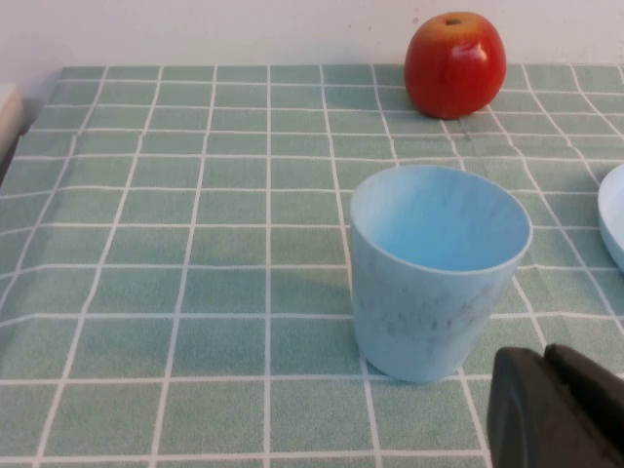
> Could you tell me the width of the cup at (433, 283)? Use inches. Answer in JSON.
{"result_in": 2.8}
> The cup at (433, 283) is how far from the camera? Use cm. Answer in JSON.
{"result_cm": 24.1}
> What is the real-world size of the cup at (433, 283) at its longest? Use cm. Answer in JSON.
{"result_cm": 10.5}
